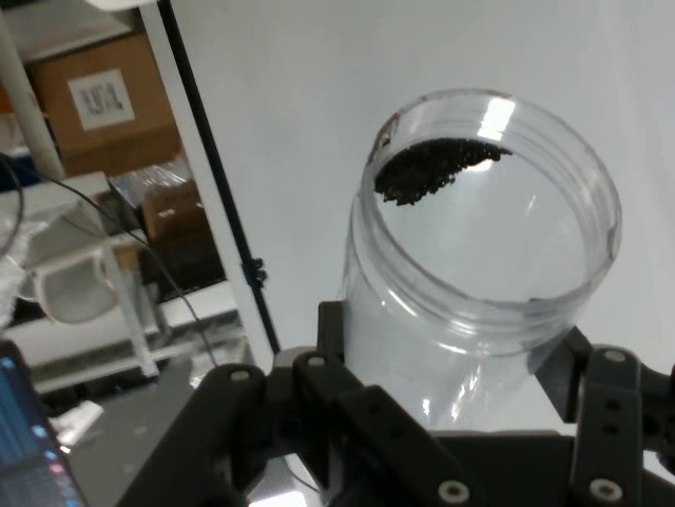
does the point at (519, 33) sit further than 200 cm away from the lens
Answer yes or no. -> no
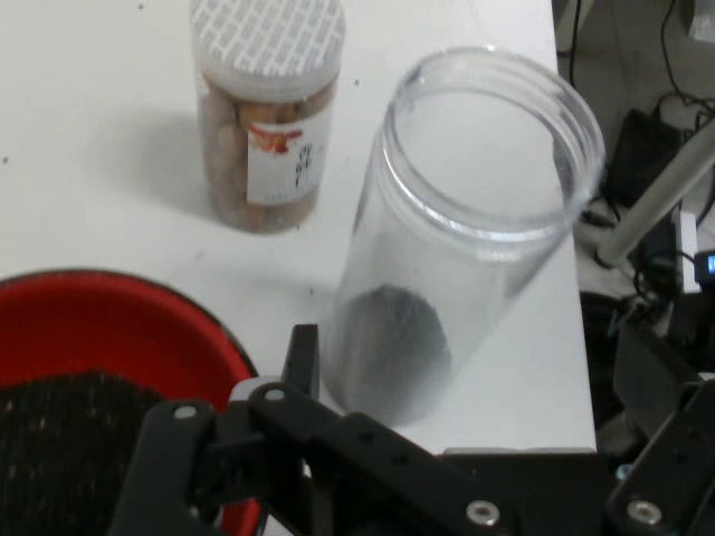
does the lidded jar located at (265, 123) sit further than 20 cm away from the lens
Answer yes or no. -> yes
